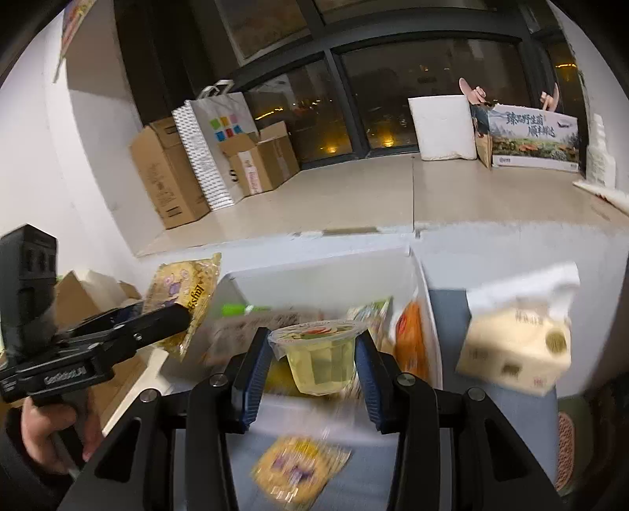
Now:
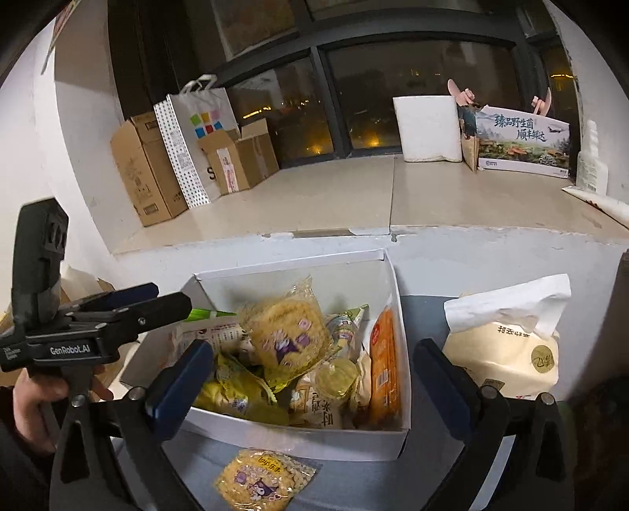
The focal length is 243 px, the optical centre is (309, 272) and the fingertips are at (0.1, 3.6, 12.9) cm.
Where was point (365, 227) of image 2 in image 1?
[390, 224]
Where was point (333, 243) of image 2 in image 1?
[361, 240]
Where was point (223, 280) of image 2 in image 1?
[255, 277]
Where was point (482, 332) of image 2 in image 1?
[501, 317]
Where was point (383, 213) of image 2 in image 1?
[407, 211]
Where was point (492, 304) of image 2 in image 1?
[509, 292]
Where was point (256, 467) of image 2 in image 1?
[292, 455]
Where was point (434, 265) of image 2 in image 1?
[456, 258]
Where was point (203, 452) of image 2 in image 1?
[241, 444]
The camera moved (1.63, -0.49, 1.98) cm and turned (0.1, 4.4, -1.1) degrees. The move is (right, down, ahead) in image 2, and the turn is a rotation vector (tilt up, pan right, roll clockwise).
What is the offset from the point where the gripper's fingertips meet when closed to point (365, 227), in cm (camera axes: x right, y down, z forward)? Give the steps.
Same point in image 1: (390, 224)
Lens distortion: small
Corrected for the turn = (390, 224) rotated by (-0.1, -4.4, 1.1) degrees = (371, 227)
Disparity in x = 371 - 365 = 6 px, too small to triangulate
Depth ≈ 31.2 cm
Right of the camera ≈ 7.4 cm
Down from the camera ≈ -6.0 cm
From the fingertips = (right, down, depth) - fingertips = (7.4, -6.0, 31.2) - (0.1, 3.6, 12.9) = (7.3, -9.6, 18.3) cm
Between the fingers? no
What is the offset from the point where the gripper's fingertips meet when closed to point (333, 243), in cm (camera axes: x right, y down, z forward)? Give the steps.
Same point in image 1: (361, 240)
Lens distortion: small
Corrected for the turn = (361, 240) rotated by (-0.1, -4.4, 1.1) degrees = (342, 242)
Disparity in x = 342 - 333 = 9 px, too small to triangulate
Depth ≈ 33.6 cm
Right of the camera = (x - centre x) × depth / focal length = (333 - 309) × 33.6 / 243 = 3.3 cm
Down from the camera = (y - centre y) × depth / focal length = (243 - 272) × 33.6 / 243 = -4.0 cm
From the fingertips = (right, down, depth) - fingertips = (3.3, -4.0, 33.6) - (0.1, 3.6, 12.9) = (3.2, -7.6, 20.7) cm
Between the fingers? no
